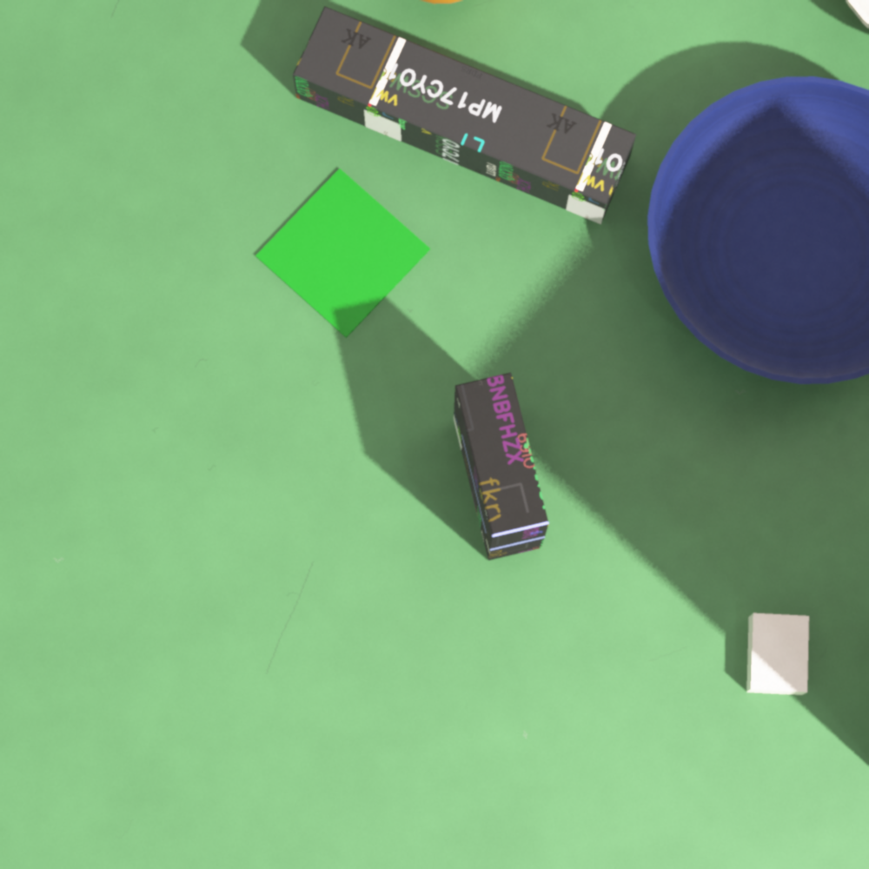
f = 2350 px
What's the z-distance of the tile located at (342, 253) from the camera?
Options: 1.26 metres | 2.63 metres
1.26 metres
How far off is the block located at (778, 653) from whoever took this picture?
Options: 1.20 metres | 1.95 metres
1.20 metres
Along the viewing direction, how far away is the point at (746, 139)?
Options: 2.56 metres | 1.25 metres
1.25 metres
